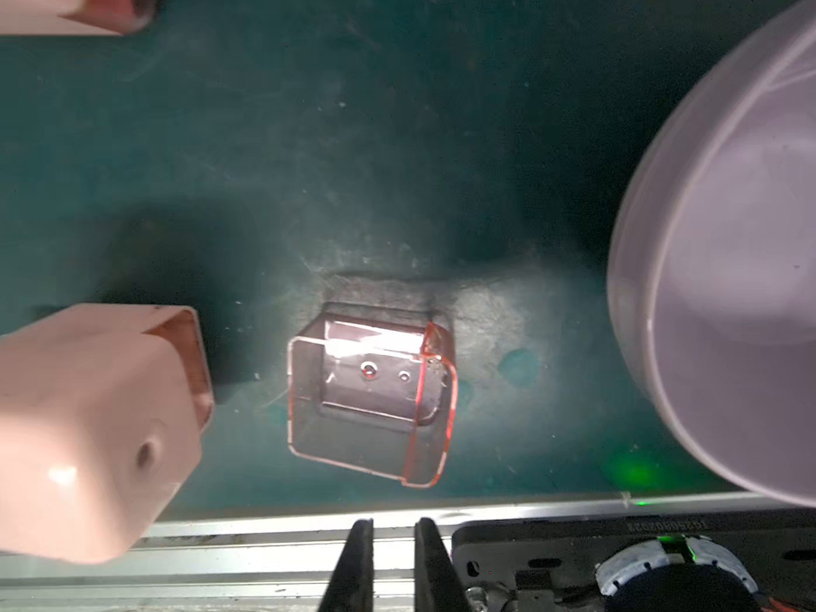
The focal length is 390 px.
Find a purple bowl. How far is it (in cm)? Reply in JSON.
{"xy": [785, 268], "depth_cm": 13.3}
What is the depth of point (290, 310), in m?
0.170
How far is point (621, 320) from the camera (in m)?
0.102
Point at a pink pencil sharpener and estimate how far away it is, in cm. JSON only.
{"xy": [44, 426], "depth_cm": 10.6}
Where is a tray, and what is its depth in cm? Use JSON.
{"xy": [371, 396], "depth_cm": 17.9}
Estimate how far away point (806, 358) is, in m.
0.129
